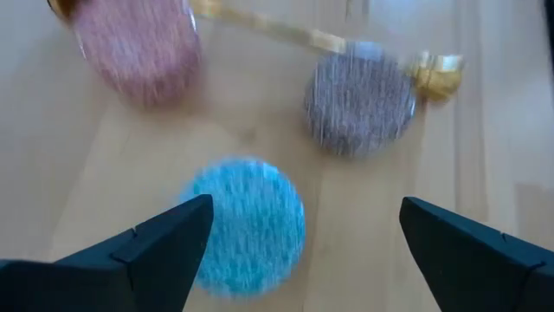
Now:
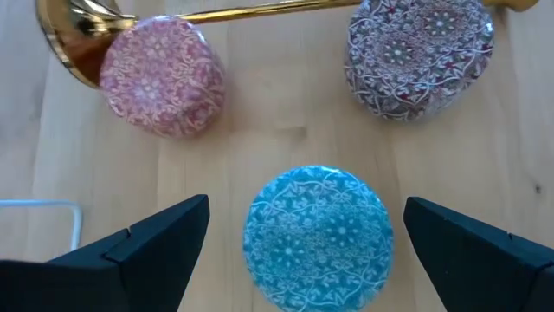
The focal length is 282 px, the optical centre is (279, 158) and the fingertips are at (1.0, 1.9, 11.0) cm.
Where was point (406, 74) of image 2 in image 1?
[350, 117]
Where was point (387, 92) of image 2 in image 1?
[332, 126]
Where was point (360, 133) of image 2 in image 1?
[301, 152]
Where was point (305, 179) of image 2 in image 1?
[248, 172]
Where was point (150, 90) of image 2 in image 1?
[128, 47]
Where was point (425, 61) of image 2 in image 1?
[365, 114]
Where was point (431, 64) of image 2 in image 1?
[369, 118]
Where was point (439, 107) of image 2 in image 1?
[365, 152]
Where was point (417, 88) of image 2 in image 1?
[354, 132]
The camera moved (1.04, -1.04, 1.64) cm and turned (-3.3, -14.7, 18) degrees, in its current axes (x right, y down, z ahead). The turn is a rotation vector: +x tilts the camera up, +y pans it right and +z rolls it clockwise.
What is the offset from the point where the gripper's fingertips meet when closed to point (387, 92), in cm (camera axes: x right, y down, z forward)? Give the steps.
Match in image 1: (332, 126)
Lens distortion: small
Without the rotation = (332, 126) rotated by (3.3, 14.7, -18) degrees = (395, 78)
Shift in y = 78 - 92 = -14 px
Pixels from centre = 78 - 158 = -80 px
Depth = (focal length · move down - pixels from centre · move ahead) / shift = (282 · (-1.04) - (-80) · 1.64) / (-14) = (-293.28 - (-131.2)) / (-14) = -162.08 / (-14) = 11.6 cm
Right of the camera = (x - centre x) · depth / focal length = (387 - 279) · 11.6 / 282 = 4.4 cm
Down from the camera = (y - centre y) · depth / focal length = (92 - 158) · 11.6 / 282 = -2.7 cm
From the fingertips = (right, down, depth) - fingertips = (4.4, -2.7, 11.6) - (1.0, 1.9, 11.0) = (3.4, -4.6, 0.6) cm
Between the fingers? no
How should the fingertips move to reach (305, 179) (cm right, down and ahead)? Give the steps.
Match in image 1: (248, 172)
Lens distortion: small
Without the rotation = (248, 172) rotated by (3.3, 14.7, -18) degrees = (323, 154)
Shift in y = 154 - 179 = -25 px
Pixels from centre = 154 - 158 = -4 px
Depth = (focal length · move down - pixels from centre · move ahead) / shift = (282 · (-1.04) - (-4) · 1.64) / (-25) = (-293.28 - (-6.56)) / (-25) = -286.72 / (-25) = 11.5 cm
Right of the camera = (x - centre x) · depth / focal length = (305 - 279) · 11.5 / 282 = 1.1 cm
Down from the camera = (y - centre y) · depth / focal length = (179 - 158) · 11.5 / 282 = 0.9 cm
From the fingertips = (right, down, depth) - fingertips = (1.1, 0.9, 11.5) - (1.0, 1.9, 11.0) = (0.1, -1.0, 0.5) cm
Between the fingers? maybe
